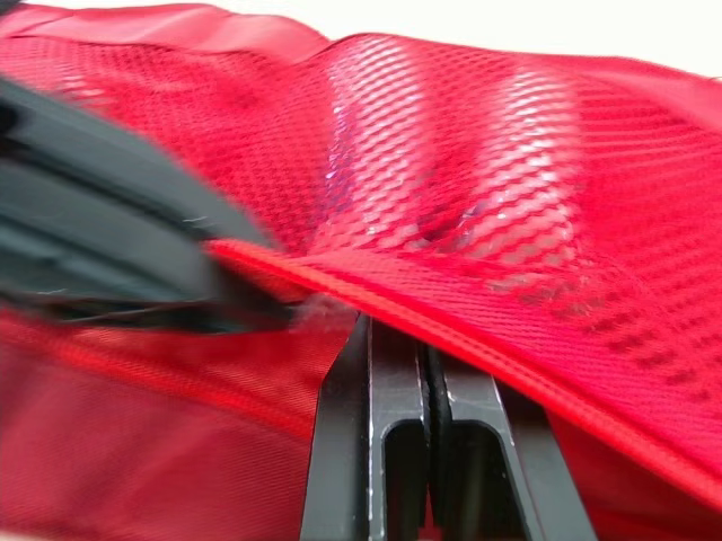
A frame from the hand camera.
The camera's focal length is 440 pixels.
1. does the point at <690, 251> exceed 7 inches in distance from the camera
No.
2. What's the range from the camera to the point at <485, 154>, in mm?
About 104 millimeters.
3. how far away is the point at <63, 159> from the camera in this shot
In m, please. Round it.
About 0.08 meters.
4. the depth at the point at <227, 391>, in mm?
About 111 millimeters.
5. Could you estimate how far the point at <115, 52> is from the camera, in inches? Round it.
About 6 inches.
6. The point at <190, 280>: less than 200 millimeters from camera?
Yes.
